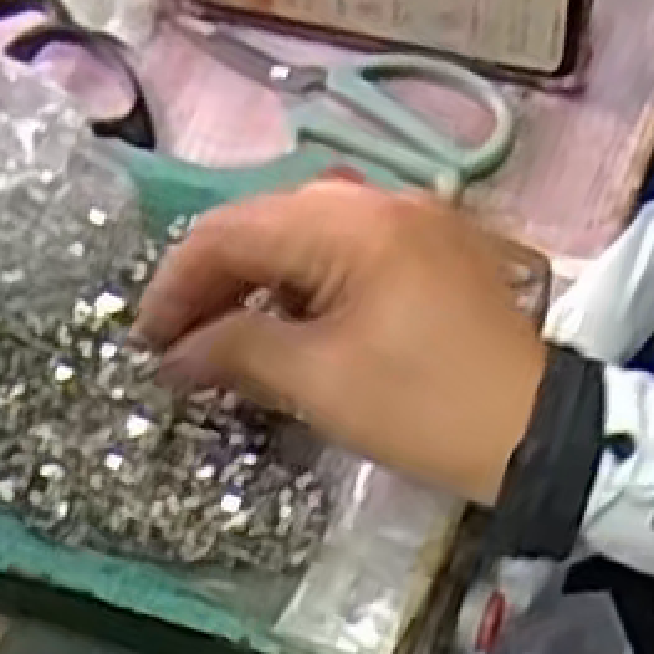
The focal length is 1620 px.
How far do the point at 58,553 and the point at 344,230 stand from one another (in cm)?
12.5

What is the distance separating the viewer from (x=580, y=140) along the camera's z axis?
0.613 meters

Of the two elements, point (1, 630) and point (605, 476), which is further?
point (1, 630)

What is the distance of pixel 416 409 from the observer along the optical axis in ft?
1.339

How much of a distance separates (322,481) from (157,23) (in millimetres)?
259

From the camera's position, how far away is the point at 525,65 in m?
0.620

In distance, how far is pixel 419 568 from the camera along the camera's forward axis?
437 millimetres

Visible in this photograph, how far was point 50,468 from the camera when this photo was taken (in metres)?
0.470

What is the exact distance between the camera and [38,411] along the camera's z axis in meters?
0.482

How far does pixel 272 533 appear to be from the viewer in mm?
459

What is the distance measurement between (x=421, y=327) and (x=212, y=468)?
0.098 m

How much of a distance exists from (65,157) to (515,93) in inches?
7.56

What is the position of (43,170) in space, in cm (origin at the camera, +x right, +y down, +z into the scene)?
(-8.5, -4.7, 50.7)

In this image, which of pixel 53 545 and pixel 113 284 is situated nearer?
pixel 53 545

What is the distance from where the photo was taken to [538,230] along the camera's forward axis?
59.0 cm

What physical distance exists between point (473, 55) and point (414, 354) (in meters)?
0.248

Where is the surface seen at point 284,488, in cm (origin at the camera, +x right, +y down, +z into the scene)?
(-1.2, 4.7, 47.1)

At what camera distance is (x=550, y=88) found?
0.621m

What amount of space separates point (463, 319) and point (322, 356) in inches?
1.45

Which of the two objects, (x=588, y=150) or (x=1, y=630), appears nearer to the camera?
(x=1, y=630)

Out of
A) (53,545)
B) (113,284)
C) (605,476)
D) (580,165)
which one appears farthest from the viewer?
(580,165)

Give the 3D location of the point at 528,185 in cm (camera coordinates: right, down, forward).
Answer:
(7.4, -5.2, 60.1)

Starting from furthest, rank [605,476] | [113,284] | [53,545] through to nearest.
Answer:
[113,284] → [53,545] → [605,476]
